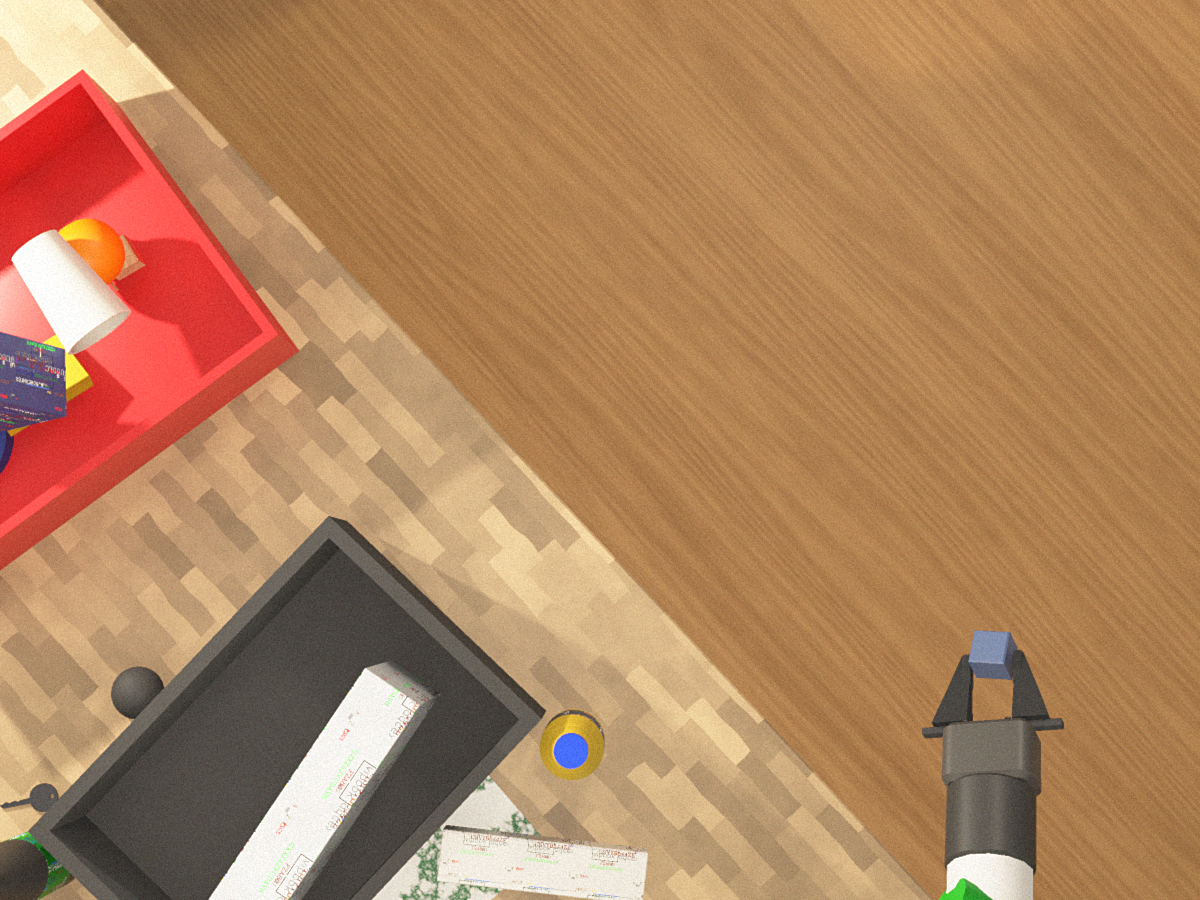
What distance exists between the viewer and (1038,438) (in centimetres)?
261.3

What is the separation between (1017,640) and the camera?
8.507 feet

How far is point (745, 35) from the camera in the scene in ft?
8.713

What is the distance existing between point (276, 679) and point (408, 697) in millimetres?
250

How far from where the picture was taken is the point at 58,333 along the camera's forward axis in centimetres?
172.4

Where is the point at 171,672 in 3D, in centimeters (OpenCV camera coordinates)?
(-40.3, 20.9, 183.2)

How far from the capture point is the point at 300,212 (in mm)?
2643

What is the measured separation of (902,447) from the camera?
8.573 feet

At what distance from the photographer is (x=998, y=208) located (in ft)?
8.647

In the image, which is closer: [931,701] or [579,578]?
[579,578]

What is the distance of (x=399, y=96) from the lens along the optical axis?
2.653 metres

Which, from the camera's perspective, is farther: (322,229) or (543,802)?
(322,229)

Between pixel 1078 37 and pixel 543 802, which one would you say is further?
pixel 1078 37

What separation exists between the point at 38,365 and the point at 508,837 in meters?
0.597

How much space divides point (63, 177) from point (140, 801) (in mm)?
597

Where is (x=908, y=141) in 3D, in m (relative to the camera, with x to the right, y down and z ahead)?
(0.419, -0.419, 2.643)

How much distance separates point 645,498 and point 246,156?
0.715 m
